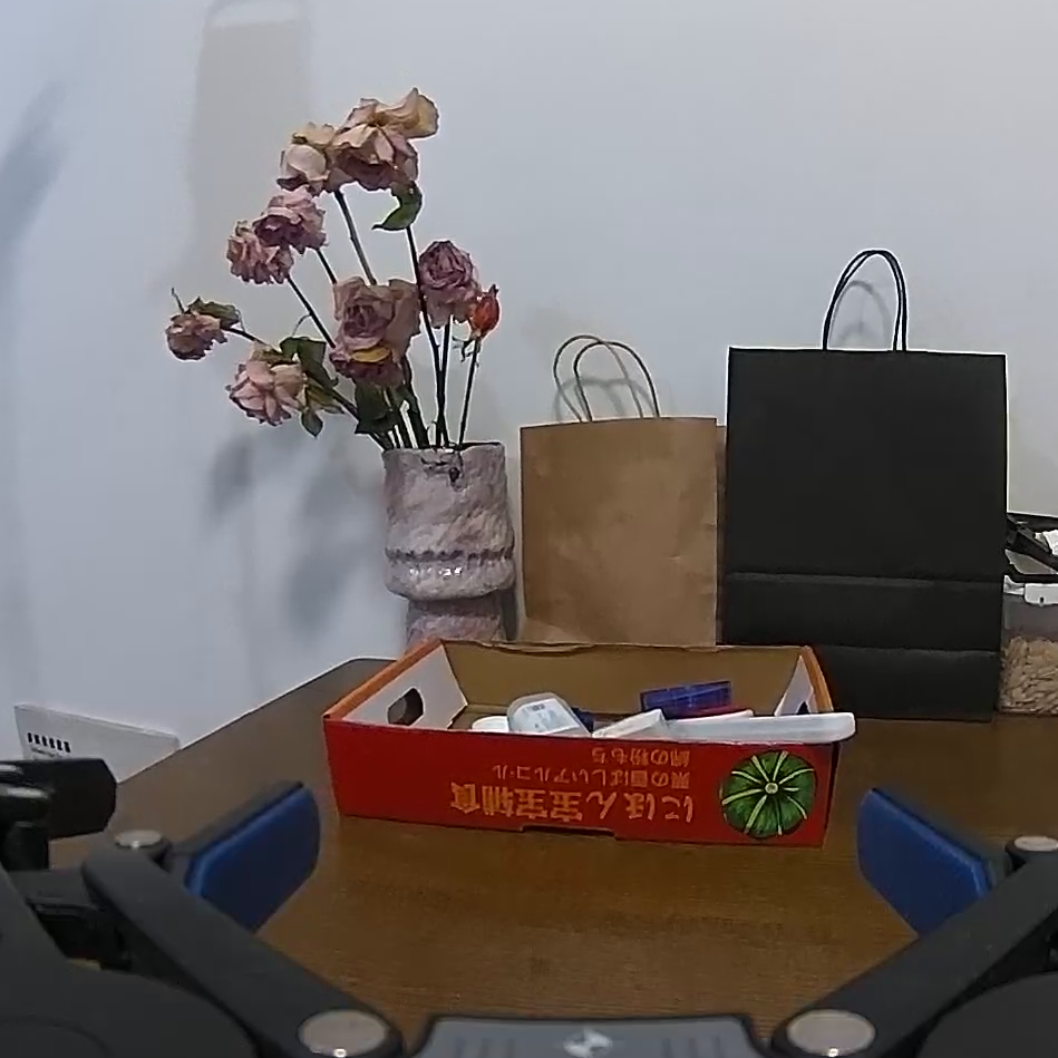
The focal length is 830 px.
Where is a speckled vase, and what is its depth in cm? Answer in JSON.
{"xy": [449, 526], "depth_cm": 78.6}
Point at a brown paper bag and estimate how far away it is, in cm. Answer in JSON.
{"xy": [617, 496], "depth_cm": 79.9}
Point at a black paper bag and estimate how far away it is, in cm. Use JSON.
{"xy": [864, 466], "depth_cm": 69.0}
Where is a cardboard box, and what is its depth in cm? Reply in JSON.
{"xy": [406, 753], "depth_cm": 51.6}
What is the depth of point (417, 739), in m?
0.51
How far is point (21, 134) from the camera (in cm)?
99.9
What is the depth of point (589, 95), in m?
0.79
